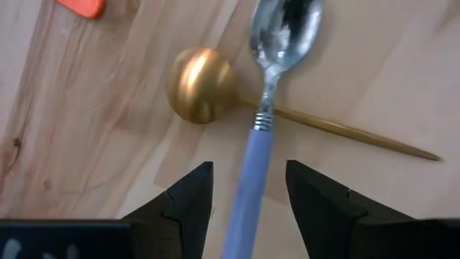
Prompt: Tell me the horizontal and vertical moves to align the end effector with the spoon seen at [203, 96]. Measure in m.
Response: It needs 0.024 m to the left and 0.032 m up.

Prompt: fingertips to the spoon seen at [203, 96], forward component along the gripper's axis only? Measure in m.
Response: Roughly 0.019 m ahead of the tips.

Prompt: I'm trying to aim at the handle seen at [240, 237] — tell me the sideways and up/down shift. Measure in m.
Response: 0.006 m to the left and 0.037 m down should do it.

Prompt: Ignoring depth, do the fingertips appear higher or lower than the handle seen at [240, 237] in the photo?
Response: In the photo, the fingertips appear higher than the handle seen at [240, 237].

